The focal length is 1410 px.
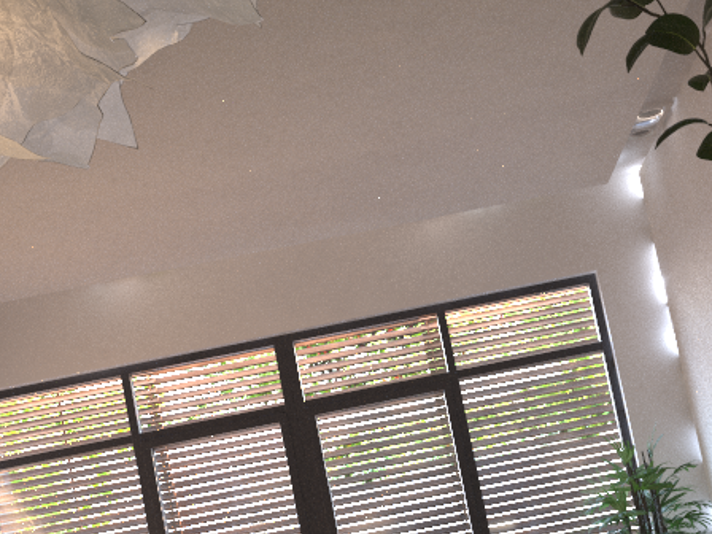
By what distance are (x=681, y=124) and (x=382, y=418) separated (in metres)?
5.74

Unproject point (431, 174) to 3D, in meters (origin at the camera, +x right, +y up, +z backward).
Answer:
(0.46, 0.56, -8.68)

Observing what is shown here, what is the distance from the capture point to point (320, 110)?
7.22 metres

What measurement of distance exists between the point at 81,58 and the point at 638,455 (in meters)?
8.44

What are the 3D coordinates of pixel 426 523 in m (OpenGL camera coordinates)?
(0.50, -1.81, -9.78)

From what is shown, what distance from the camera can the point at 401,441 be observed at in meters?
9.92

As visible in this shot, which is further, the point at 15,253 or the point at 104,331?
the point at 104,331

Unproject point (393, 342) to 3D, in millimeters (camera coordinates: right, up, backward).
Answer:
(268, -542, -10076)

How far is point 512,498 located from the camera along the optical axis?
385 inches

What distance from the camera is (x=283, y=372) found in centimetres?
1000

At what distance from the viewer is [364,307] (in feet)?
32.7

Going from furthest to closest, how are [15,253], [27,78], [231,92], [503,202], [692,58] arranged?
[503,202], [15,253], [692,58], [231,92], [27,78]

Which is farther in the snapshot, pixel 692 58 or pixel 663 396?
pixel 663 396

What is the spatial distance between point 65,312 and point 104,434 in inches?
35.5

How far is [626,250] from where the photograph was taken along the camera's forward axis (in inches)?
392

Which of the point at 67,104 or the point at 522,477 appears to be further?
the point at 522,477

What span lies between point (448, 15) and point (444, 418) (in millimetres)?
4217

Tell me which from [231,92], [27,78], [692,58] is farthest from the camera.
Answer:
[692,58]

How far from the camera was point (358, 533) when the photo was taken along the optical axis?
9792mm

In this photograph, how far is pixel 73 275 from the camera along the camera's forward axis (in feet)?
30.9

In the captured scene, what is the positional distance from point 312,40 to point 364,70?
0.53 metres

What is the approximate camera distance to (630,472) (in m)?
8.93

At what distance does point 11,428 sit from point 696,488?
4852 millimetres
